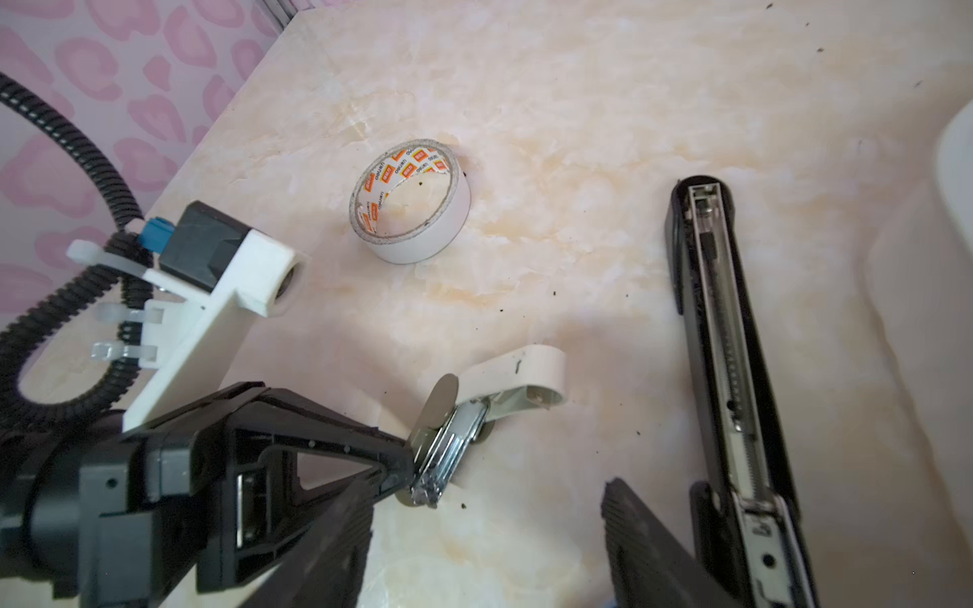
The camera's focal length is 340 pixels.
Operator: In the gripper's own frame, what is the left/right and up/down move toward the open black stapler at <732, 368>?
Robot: right by 4.0 inches and up by 0.2 inches
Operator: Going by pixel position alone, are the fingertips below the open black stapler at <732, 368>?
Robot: yes
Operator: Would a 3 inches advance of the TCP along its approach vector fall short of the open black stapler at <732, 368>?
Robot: no
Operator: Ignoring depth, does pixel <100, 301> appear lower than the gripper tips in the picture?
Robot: no
